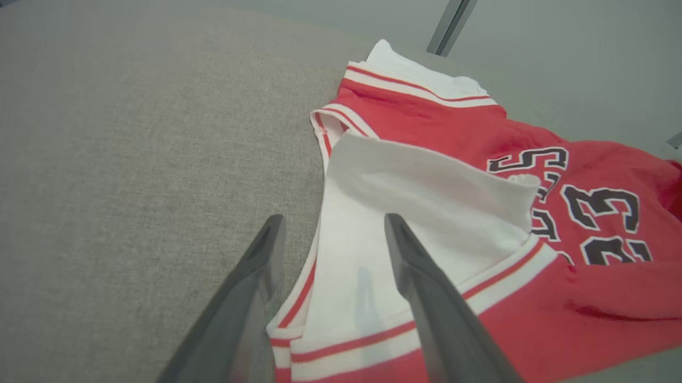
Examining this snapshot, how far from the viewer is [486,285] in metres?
0.142

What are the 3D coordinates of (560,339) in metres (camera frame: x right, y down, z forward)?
(0.124, 0.079, 0.142)

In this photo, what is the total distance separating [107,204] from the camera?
13.3 centimetres

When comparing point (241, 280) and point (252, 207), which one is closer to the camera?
point (241, 280)

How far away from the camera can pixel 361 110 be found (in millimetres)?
213

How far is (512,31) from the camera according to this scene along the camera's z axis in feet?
2.106

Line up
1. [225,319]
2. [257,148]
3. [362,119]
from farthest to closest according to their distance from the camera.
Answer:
[362,119]
[257,148]
[225,319]

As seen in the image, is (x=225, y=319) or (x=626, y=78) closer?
(x=225, y=319)

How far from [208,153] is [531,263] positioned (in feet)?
0.665

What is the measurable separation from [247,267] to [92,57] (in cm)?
24.9

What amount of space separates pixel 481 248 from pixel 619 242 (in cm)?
14.3

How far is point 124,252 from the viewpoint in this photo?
12.3 centimetres

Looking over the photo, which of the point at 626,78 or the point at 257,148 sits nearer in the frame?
the point at 257,148

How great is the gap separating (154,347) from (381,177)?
0.135 meters

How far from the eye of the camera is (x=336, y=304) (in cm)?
12.8

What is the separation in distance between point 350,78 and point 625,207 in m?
0.258

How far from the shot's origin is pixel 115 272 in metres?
0.118

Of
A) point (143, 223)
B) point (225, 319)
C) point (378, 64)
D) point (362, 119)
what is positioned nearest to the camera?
point (225, 319)

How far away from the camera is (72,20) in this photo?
0.229 metres

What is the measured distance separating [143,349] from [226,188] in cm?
8.7

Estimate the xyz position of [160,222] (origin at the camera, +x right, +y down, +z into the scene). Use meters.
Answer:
(-0.096, 0.011, 0.134)

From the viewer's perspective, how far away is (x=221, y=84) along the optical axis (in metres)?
0.205

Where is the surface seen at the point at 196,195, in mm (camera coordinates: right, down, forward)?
(-83, -4, 146)
